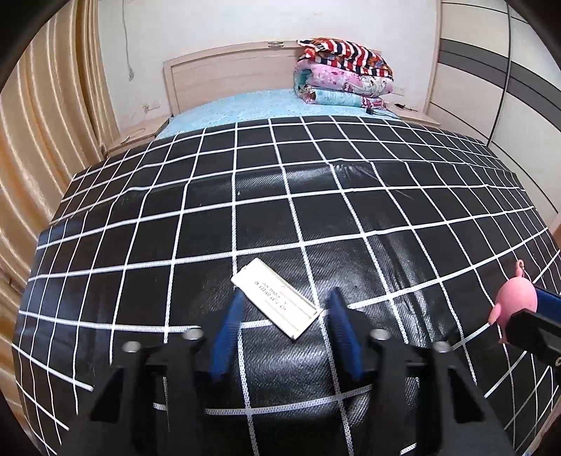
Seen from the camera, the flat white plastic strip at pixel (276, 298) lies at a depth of 0.125 m.
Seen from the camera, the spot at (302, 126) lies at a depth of 0.273 m.
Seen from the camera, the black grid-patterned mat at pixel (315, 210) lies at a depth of 0.172 m.
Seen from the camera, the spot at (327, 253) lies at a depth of 0.146 m.
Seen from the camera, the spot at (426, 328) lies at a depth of 0.108 m.
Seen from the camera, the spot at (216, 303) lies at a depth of 0.124 m.
